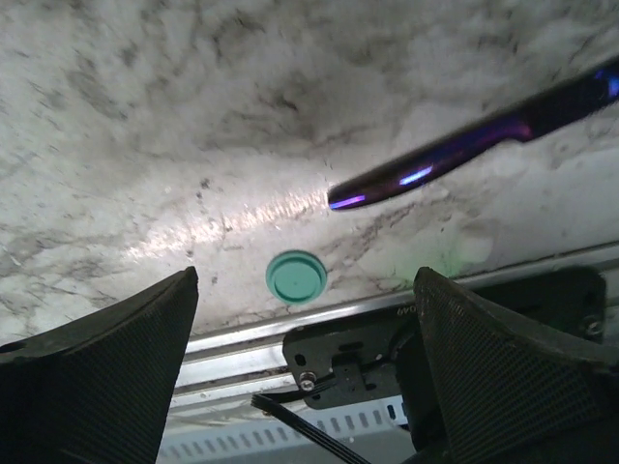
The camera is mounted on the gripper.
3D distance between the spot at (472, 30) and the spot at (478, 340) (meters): 0.15
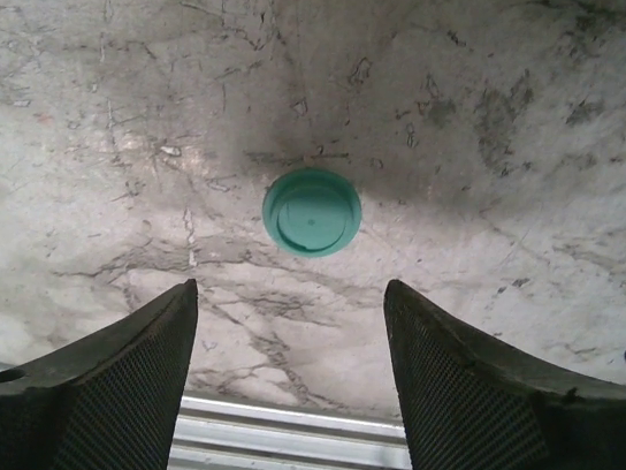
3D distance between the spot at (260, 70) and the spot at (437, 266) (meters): 0.10
